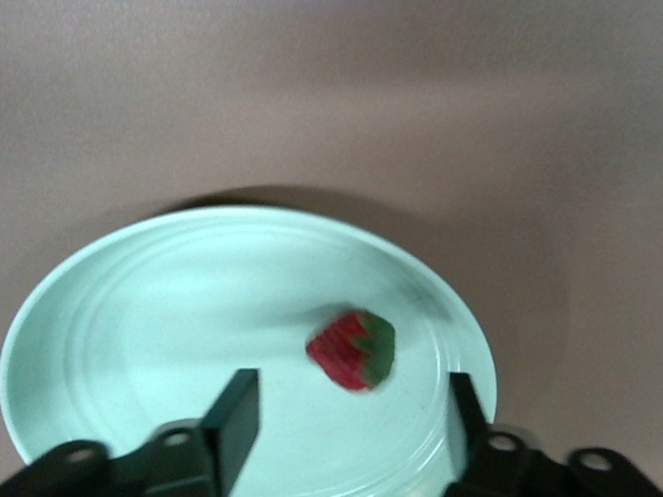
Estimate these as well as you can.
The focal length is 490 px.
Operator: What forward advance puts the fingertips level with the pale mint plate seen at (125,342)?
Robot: That'd be 0.043 meters.
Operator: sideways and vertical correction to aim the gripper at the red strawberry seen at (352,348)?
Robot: Approximately 0.002 meters left and 0.012 meters up.
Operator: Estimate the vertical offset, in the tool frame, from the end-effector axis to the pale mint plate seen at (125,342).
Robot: Estimate: 0.009 meters up.
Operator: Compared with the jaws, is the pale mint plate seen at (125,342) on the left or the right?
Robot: The pale mint plate seen at (125,342)? left.
